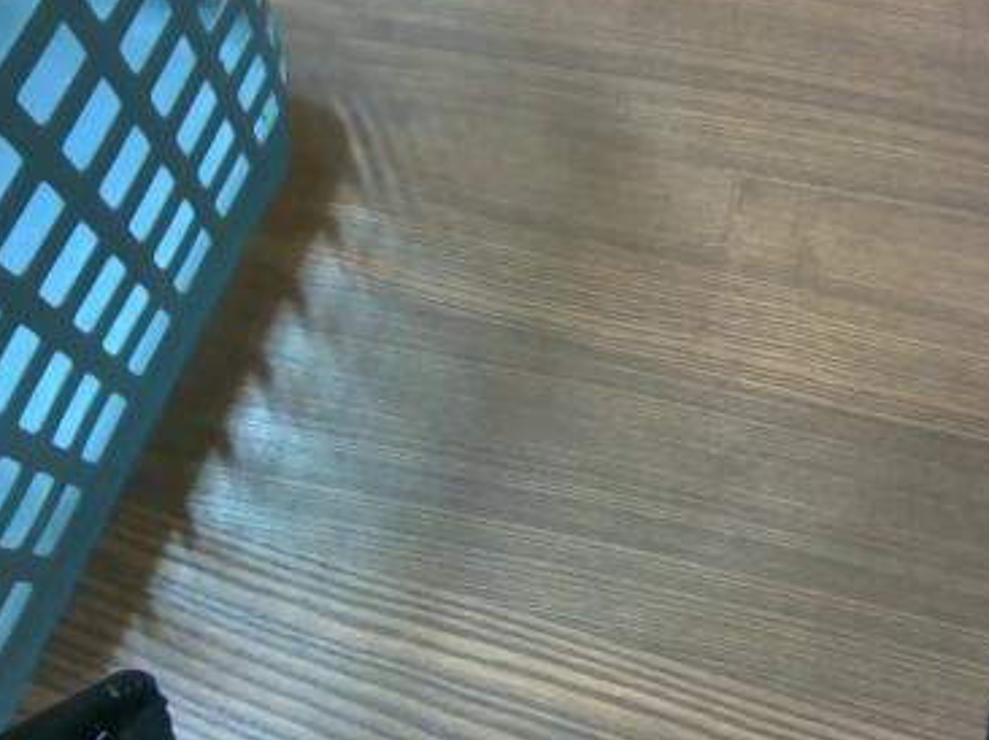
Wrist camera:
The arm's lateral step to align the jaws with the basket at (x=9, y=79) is 14.8 centimetres to the left.
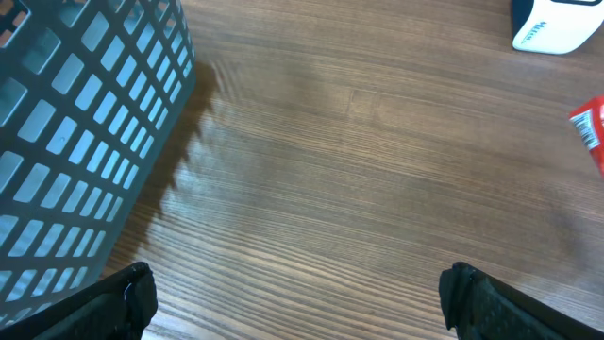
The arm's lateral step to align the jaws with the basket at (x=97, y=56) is 14.8 centimetres to the left.
